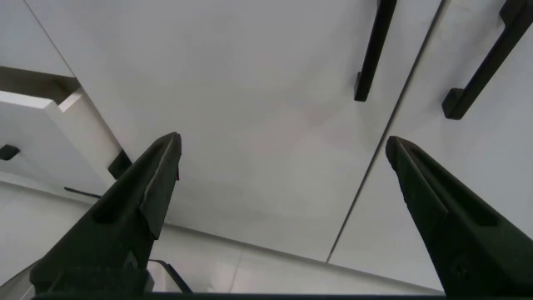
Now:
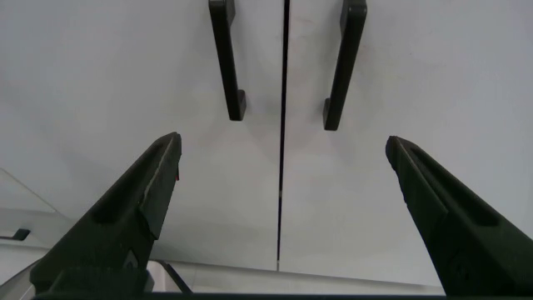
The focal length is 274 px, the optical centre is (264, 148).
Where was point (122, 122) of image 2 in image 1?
[238, 93]
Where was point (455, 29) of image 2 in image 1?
out of view
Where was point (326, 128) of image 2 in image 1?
[448, 117]
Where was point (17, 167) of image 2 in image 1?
[119, 127]
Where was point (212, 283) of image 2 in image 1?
[257, 267]
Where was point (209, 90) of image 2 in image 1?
[337, 69]
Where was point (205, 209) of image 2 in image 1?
[280, 189]
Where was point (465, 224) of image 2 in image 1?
on the gripper
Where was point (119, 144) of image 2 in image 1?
[226, 114]
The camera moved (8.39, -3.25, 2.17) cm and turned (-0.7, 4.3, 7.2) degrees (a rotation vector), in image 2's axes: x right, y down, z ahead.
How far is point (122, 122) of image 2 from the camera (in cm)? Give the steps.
Same point in image 1: (238, 93)
Lens distortion: small
Corrected for the turn = (238, 93) rotated by (0.7, -4.3, -7.2) degrees = (210, 94)
Parallax in x = 210 - 122 = 88 px
Pixels from centre = 210 - 264 = -54 px
Depth = (focal length × move right - pixels from centre × move ahead) / parallax = (274 × 8.39 - (-54) × 2.17) / 88 = (2298.86 - (-117.18)) / 88 = 2416.04 / 88 = 27.5 cm
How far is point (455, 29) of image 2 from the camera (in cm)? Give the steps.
Same point in image 1: out of view, so can't triangulate
Depth ≈ 16.8 cm
